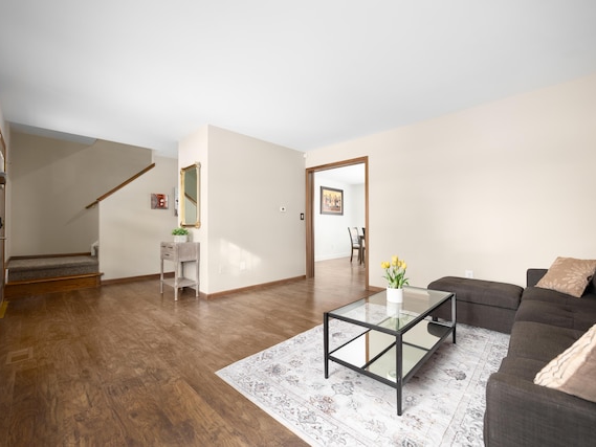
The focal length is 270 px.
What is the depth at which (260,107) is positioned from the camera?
3238 mm

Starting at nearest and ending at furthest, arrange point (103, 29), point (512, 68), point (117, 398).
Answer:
point (117, 398), point (103, 29), point (512, 68)

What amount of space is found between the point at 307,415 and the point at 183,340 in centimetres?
142

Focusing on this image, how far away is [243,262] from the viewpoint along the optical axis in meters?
4.18

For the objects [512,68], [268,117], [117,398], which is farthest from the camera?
[268,117]

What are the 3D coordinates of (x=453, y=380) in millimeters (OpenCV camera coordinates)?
(990, 1000, 1683)

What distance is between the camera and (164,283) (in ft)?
14.5

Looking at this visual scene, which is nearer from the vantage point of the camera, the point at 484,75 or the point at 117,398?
the point at 117,398

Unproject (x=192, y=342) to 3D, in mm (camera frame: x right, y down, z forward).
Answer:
(-907, 1030, 2350)

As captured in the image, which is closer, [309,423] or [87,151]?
[309,423]

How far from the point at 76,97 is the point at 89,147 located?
332 centimetres

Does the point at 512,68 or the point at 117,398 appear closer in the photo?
the point at 117,398

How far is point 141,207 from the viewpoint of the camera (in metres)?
5.12

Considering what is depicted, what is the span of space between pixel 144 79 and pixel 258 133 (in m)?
1.76

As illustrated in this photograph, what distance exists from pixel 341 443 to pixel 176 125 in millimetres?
3979

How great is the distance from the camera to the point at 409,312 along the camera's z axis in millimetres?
1908

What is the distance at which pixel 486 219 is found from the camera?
122 inches

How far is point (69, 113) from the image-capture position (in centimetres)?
344

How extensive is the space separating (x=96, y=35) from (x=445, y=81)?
9.86 ft

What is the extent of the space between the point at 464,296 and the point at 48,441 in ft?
9.86

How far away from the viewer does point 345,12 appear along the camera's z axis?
1.79 metres

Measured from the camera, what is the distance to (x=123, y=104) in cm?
316

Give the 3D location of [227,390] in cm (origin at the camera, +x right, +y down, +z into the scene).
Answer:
(-42, 102, 165)
